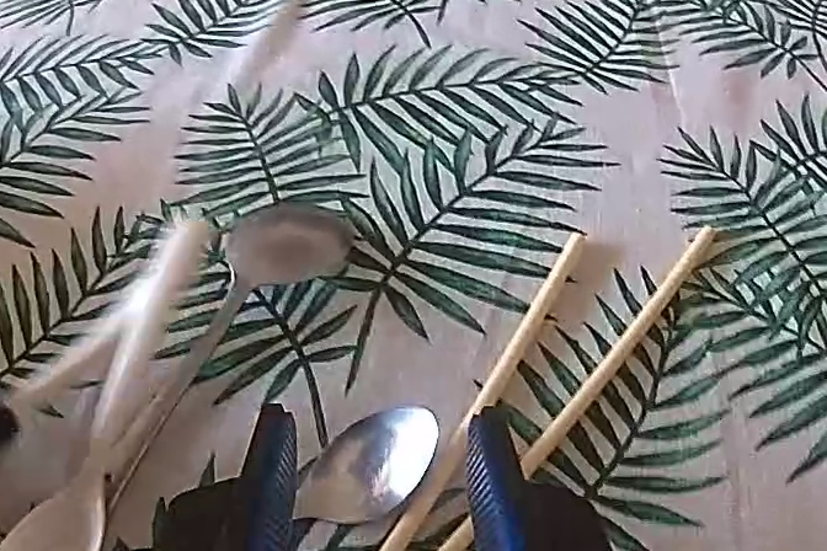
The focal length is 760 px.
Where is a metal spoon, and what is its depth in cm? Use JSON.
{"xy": [374, 460], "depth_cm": 21.8}
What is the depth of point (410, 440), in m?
0.219
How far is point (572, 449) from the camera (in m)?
0.220
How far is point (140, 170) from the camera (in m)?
0.312
